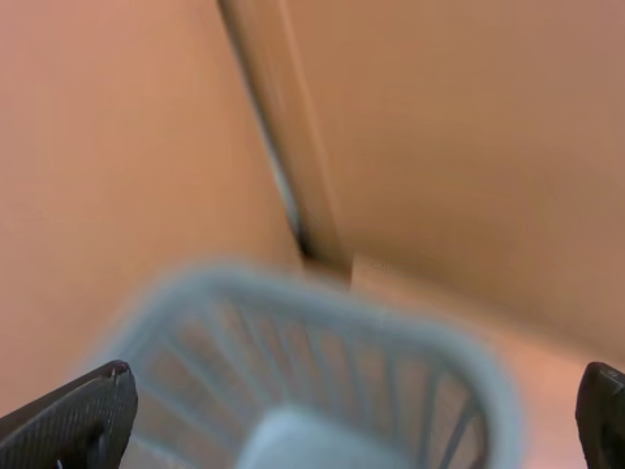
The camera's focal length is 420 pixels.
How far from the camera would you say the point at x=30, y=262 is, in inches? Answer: 14.9 in.
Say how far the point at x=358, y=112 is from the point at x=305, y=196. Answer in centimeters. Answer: 19.7 cm.
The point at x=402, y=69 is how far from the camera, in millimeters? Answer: 392 mm.
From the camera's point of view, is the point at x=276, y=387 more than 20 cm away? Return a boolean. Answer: True
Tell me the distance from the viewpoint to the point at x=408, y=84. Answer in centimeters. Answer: 40.0 cm.
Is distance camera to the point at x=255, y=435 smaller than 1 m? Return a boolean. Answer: True
